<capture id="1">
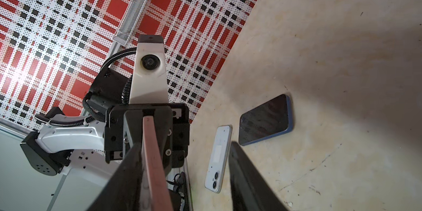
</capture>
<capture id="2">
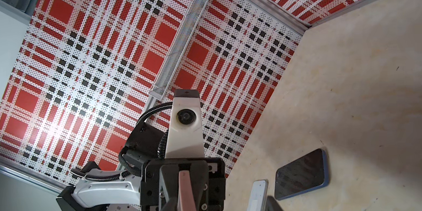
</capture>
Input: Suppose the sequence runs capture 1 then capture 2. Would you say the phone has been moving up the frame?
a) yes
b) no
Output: b)
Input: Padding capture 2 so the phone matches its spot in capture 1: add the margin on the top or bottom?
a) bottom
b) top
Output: a)
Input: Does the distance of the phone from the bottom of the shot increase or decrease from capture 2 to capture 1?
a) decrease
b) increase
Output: b)
